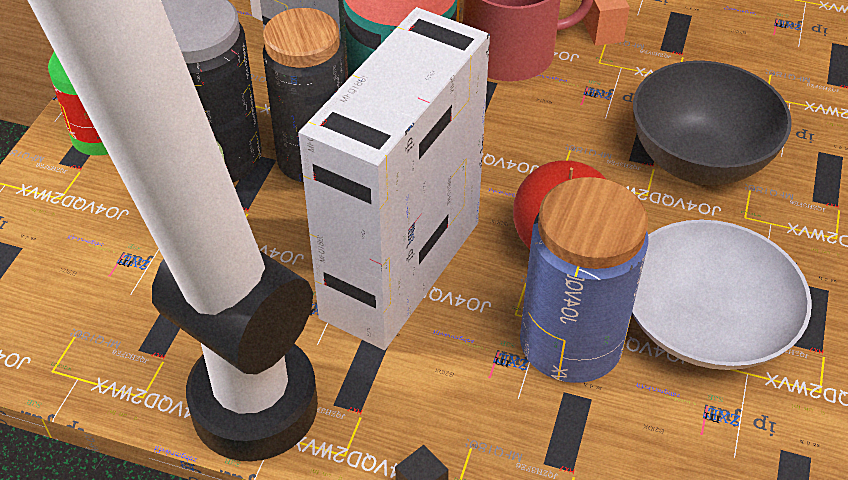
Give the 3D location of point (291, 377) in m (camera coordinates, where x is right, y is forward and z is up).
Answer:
(-0.091, 0.773, -0.095)

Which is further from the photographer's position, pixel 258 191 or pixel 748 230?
pixel 258 191

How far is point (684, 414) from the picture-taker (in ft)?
2.610

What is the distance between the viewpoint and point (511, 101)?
100.9 cm

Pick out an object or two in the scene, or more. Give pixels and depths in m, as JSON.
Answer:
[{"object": "bowl", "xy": [710, 121], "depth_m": 0.981}]

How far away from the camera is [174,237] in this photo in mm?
597

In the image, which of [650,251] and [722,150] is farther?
[722,150]

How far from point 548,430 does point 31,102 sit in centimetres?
178.2

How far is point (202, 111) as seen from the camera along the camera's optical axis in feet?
1.817

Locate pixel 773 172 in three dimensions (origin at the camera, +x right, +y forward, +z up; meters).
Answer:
(0.297, 0.953, 0.057)

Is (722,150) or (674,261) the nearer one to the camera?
(674,261)

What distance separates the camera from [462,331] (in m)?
0.842

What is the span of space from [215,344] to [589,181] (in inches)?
10.47

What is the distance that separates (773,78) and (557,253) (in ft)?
1.391

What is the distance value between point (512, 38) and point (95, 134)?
0.369 metres

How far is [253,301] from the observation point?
65.8cm

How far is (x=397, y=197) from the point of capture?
28.79 inches

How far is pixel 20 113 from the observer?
2315 millimetres
